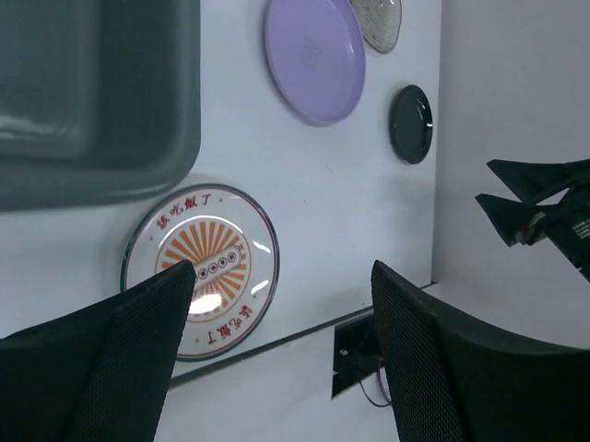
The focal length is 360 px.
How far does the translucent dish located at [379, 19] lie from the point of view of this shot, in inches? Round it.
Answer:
About 24 in
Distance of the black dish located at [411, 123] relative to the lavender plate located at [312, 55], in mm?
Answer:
About 282 mm
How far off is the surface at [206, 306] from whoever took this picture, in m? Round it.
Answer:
About 0.42 m
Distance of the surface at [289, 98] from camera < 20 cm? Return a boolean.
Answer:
False
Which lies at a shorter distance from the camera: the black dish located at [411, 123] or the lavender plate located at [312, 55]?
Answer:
The lavender plate
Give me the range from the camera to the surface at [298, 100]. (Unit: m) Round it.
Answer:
About 0.49 m
